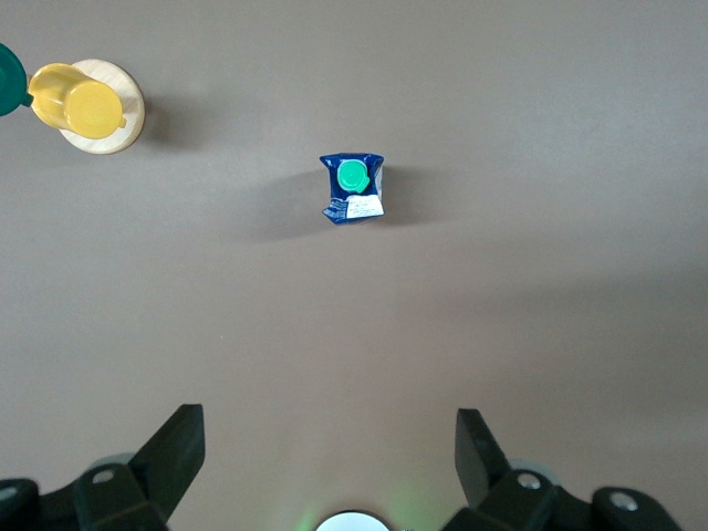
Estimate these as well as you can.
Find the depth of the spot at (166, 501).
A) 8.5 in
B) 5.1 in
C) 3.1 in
B
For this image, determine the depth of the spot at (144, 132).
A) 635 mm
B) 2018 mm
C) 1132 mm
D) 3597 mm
A
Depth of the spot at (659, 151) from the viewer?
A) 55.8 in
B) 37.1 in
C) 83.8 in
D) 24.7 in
D
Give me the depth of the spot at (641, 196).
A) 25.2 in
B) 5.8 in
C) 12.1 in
A
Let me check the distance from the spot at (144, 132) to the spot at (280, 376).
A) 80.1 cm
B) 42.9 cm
B
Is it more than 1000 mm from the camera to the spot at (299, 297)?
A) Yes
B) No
B
